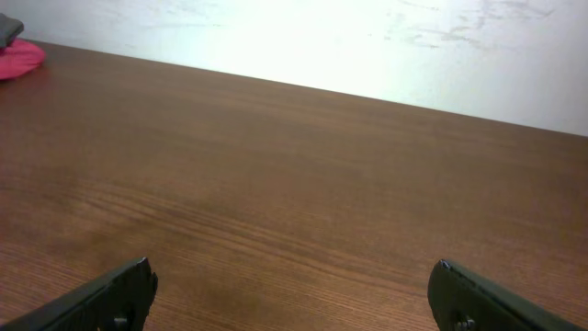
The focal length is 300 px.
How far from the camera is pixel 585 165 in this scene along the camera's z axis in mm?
462

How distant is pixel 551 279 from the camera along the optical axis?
288 mm

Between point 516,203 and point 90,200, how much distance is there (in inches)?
19.99

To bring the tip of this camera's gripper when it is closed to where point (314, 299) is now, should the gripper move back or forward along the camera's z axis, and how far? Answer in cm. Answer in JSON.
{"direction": "forward", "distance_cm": 15.9}

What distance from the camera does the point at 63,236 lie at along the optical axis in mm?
284

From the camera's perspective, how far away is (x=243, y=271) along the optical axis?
269mm

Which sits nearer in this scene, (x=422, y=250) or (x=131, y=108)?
(x=422, y=250)

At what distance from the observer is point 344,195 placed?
0.362 m

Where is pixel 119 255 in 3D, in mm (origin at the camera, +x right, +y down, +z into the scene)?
(-158, 84, 273)

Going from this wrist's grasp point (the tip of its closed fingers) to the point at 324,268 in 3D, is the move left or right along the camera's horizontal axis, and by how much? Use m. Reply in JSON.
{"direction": "right", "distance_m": 0.031}

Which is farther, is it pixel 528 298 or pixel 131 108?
pixel 131 108

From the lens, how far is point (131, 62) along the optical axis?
65.1cm

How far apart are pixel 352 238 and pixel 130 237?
22.1 centimetres

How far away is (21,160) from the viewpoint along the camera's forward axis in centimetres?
36.7

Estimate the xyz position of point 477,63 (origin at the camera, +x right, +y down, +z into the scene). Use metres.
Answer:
(0.325, -0.176, 0.516)

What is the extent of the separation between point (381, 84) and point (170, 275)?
49.5cm

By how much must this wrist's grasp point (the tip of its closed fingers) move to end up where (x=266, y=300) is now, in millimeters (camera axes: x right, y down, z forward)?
(-20, 79, 155)

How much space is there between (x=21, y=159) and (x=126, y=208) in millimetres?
175

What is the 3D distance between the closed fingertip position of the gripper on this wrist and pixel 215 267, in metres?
0.198

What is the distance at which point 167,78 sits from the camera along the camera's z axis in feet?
1.963

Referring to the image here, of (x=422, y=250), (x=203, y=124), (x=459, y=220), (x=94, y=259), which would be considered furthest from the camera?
(x=203, y=124)

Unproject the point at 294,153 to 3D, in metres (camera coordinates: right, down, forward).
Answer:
(0.004, -0.016, 0.425)

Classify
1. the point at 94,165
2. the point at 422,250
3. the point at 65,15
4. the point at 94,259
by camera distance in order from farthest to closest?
1. the point at 65,15
2. the point at 94,165
3. the point at 422,250
4. the point at 94,259

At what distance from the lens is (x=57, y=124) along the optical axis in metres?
0.437

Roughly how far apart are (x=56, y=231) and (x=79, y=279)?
0.229 ft

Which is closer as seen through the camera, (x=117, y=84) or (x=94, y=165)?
(x=94, y=165)

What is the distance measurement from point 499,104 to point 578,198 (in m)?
0.217
